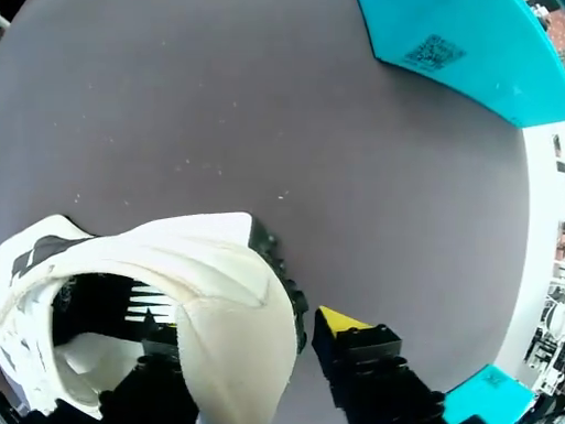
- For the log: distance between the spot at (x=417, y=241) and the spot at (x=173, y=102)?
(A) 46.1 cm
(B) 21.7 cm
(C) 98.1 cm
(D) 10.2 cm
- (B)
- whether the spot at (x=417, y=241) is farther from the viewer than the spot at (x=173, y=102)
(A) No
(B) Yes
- (B)
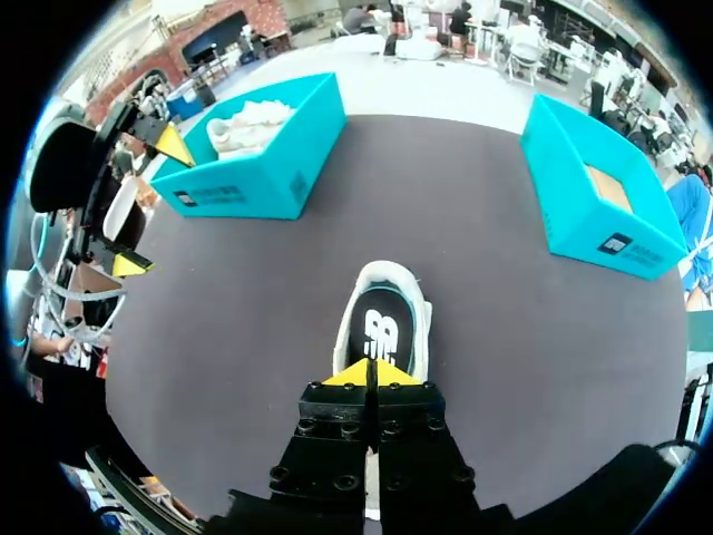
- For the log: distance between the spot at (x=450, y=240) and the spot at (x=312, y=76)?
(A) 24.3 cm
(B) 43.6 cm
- (B)
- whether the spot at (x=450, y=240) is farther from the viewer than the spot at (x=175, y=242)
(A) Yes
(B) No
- (B)
